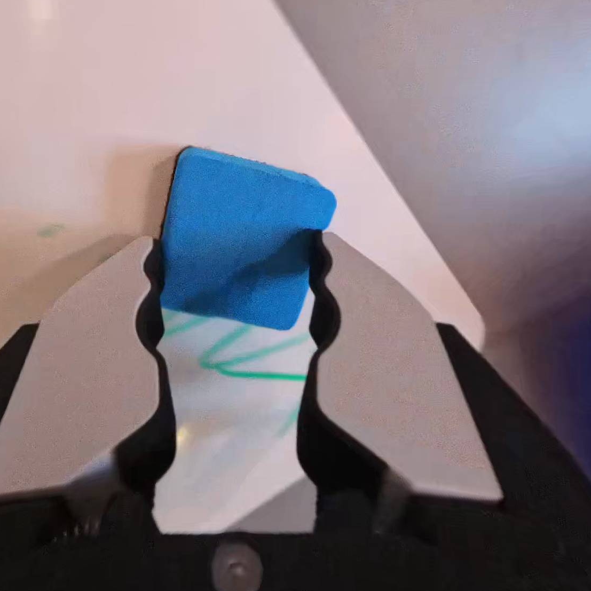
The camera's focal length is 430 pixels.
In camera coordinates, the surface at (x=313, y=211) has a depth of 129 mm.
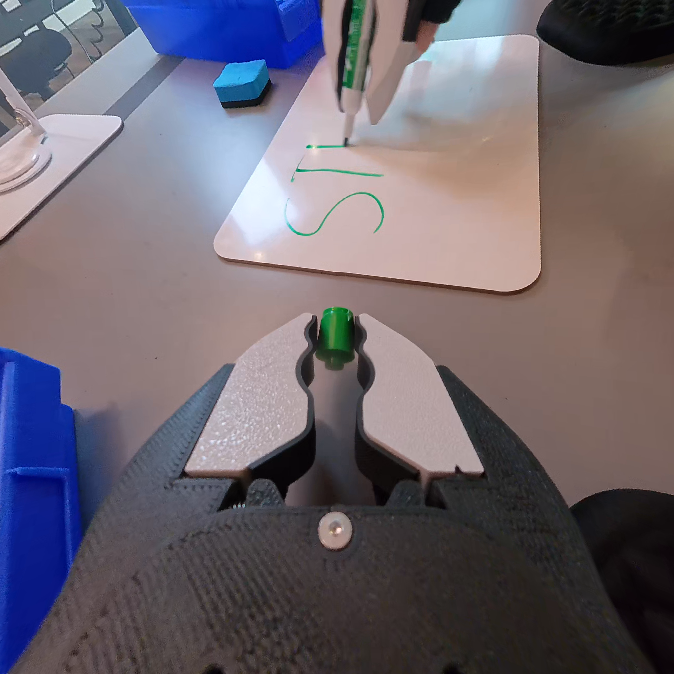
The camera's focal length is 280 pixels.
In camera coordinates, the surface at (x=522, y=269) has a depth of 173 mm.
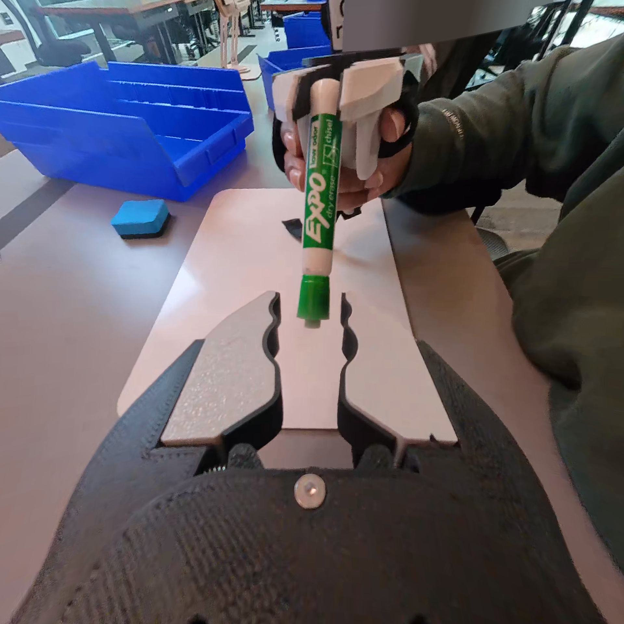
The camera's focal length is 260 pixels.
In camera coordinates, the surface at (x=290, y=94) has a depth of 119 mm.
